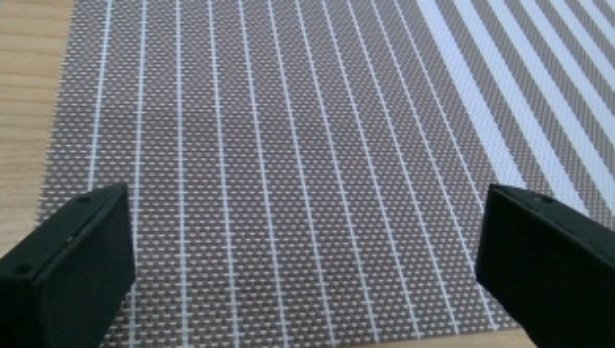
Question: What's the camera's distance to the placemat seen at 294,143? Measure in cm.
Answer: About 14.4 cm.

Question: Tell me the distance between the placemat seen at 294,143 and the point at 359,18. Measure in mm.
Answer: I'd say 81 mm.

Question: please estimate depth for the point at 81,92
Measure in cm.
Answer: It's 13.0 cm away.

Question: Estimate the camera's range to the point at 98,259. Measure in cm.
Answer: It's 7.3 cm away.

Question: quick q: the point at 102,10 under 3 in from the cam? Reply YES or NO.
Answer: NO.

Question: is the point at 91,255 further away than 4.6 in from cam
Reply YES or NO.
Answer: NO.

